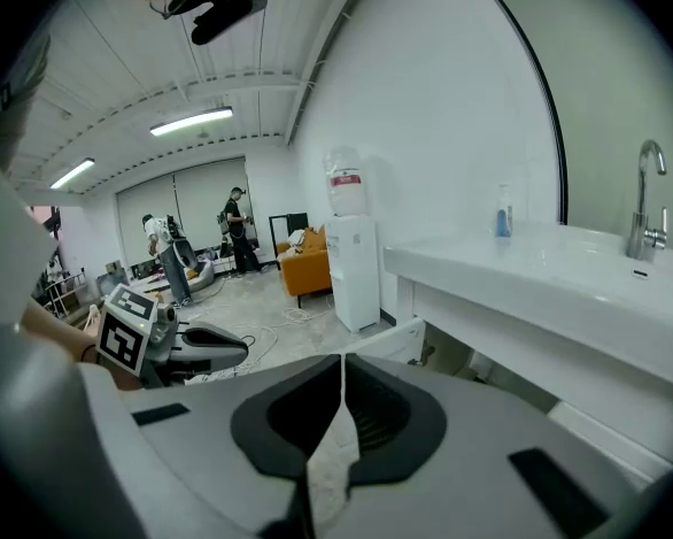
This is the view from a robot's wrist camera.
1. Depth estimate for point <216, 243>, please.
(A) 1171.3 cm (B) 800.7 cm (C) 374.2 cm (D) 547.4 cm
(C)
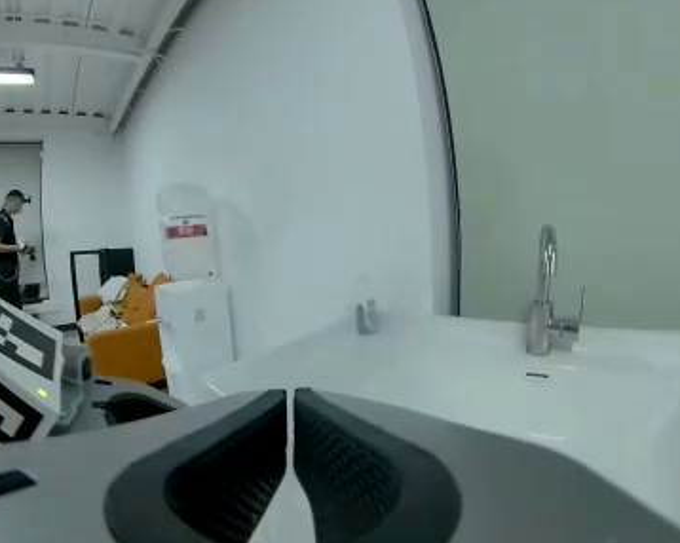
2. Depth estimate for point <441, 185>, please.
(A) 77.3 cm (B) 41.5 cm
(A)
